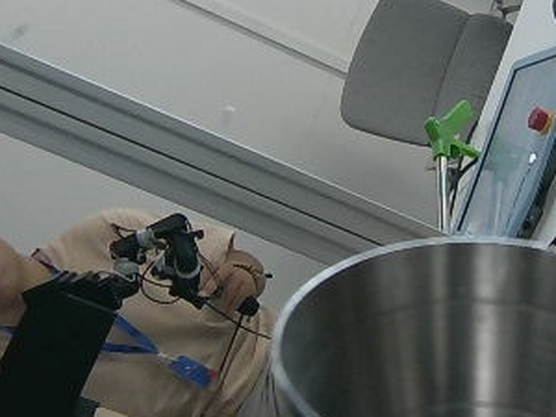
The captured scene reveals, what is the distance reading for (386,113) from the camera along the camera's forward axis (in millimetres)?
2234

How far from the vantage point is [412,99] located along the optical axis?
2256mm

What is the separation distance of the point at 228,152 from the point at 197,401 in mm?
1177

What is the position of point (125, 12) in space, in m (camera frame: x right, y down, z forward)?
(-0.458, -0.592, 2.630)

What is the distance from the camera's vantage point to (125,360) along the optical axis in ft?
5.795

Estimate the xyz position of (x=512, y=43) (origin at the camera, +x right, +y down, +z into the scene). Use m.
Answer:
(0.404, -0.284, 1.440)

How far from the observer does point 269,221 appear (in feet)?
2.262

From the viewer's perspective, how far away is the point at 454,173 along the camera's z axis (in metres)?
1.336

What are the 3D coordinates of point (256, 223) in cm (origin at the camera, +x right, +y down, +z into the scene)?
(-1.6, 1.1, 69.0)

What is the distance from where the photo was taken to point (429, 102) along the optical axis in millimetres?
2262

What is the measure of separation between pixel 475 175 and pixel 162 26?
1605mm

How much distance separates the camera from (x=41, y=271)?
75.73 inches

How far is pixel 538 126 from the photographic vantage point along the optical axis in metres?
1.076

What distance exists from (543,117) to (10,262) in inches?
47.37

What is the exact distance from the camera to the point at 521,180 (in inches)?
42.87
